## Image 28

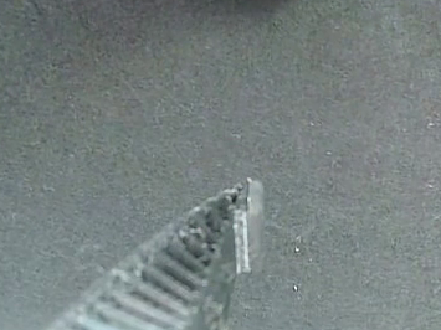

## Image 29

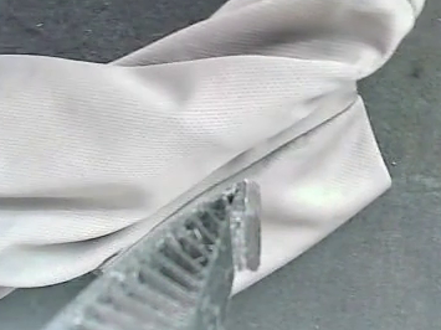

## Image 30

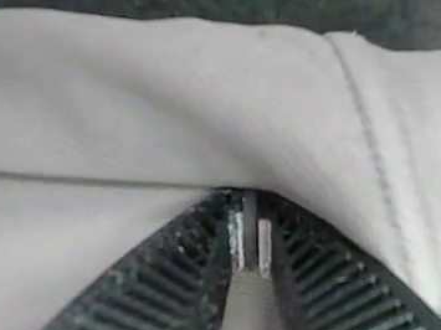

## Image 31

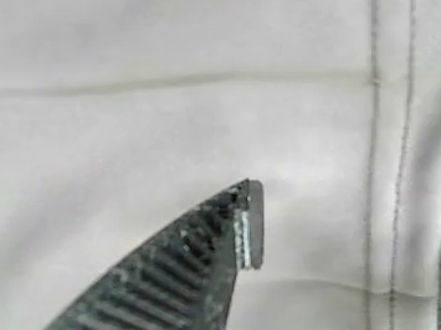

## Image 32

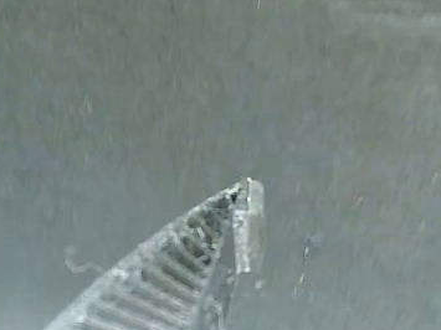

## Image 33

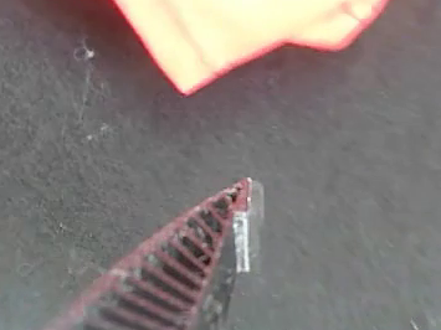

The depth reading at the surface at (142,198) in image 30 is 13.8 cm.
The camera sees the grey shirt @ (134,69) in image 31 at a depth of 14.8 cm.
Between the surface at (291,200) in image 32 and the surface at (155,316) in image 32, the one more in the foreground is the surface at (155,316) in image 32.
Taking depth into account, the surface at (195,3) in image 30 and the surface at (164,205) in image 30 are 4.8 cm apart.
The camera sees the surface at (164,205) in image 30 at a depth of 13.7 cm.
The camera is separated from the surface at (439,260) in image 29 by 25.9 cm.
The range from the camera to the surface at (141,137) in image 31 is 15.6 cm.
